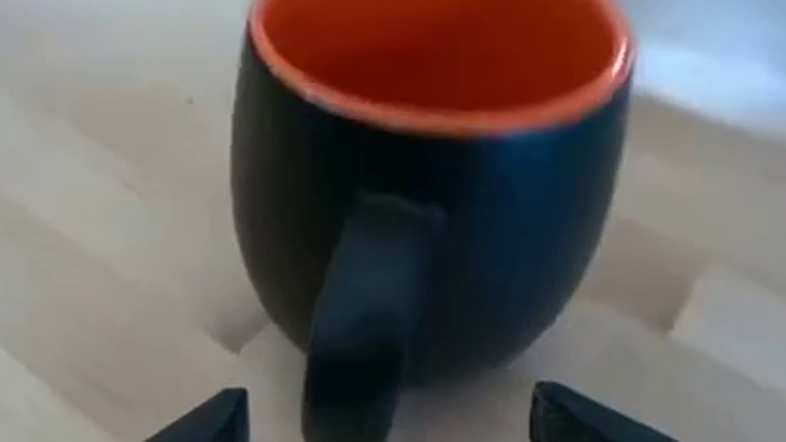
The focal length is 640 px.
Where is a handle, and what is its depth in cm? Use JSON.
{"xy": [375, 290], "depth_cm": 12.2}
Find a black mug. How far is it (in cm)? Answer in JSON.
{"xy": [435, 87], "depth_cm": 18.8}
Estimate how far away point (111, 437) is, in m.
0.209
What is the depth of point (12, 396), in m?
0.219
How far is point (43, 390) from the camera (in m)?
0.220
